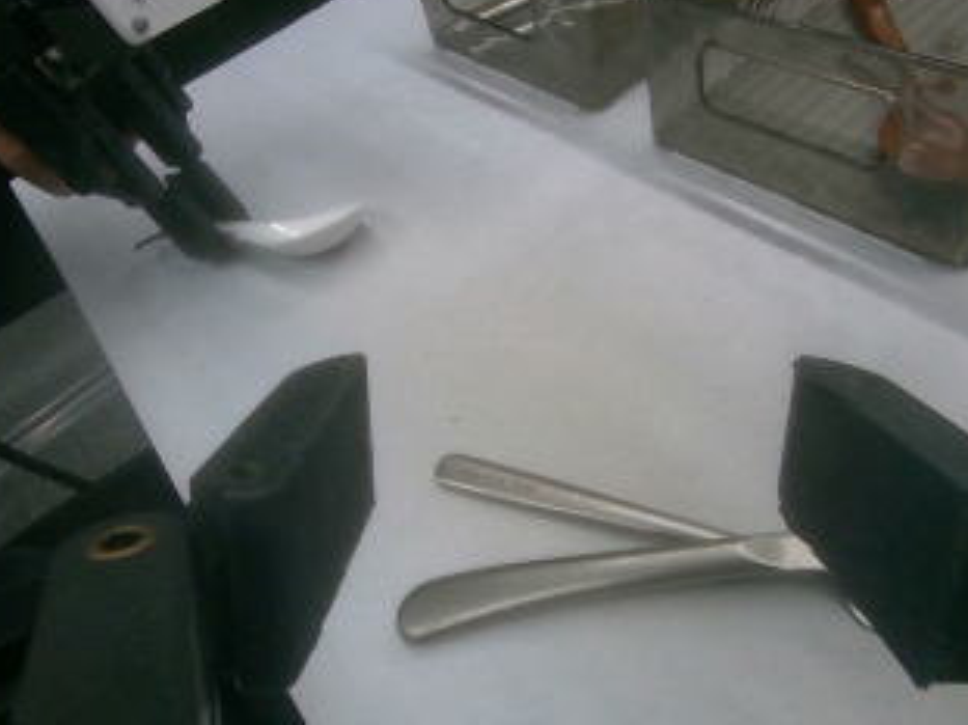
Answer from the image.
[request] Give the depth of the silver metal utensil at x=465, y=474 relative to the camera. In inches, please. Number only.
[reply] 9.4
